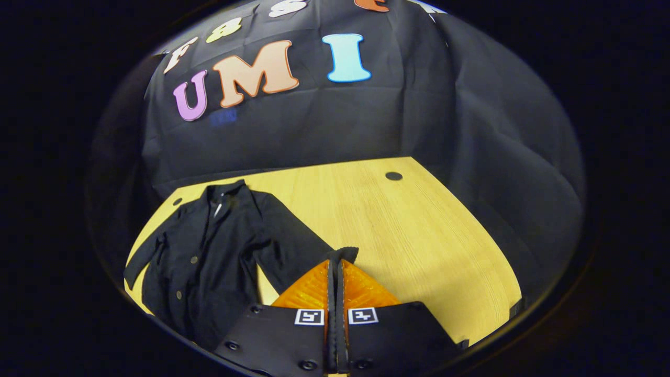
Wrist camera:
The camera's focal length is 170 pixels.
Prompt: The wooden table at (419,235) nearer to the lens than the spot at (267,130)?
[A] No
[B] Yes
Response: [B]

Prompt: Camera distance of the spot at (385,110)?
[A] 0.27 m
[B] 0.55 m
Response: [B]

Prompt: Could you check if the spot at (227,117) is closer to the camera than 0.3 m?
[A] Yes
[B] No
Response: [B]

